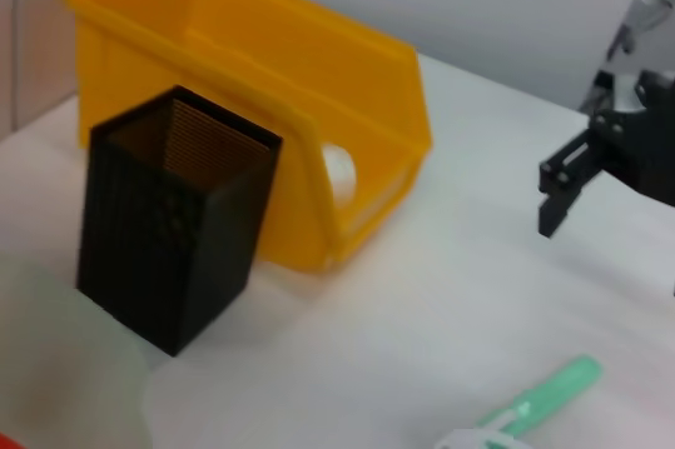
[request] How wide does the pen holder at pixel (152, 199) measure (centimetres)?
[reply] Just about 9.7 centimeters.
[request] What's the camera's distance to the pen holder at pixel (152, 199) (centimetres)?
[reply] The pen holder at pixel (152, 199) sits about 36.2 centimeters away.
